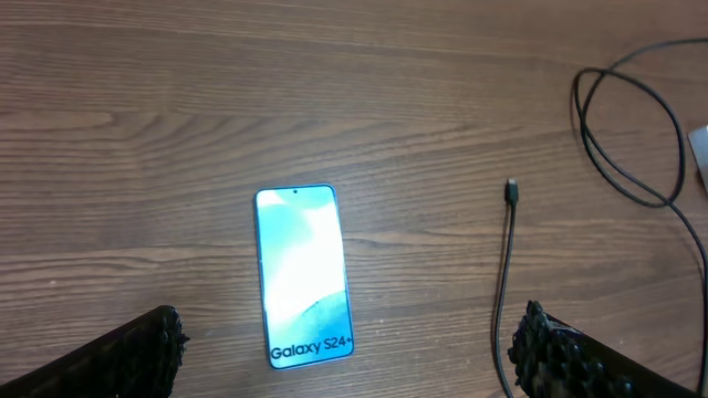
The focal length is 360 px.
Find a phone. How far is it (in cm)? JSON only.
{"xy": [299, 230], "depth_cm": 33.2}
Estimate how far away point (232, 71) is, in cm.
36.1
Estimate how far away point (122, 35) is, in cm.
34.0
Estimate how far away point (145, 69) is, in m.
0.339
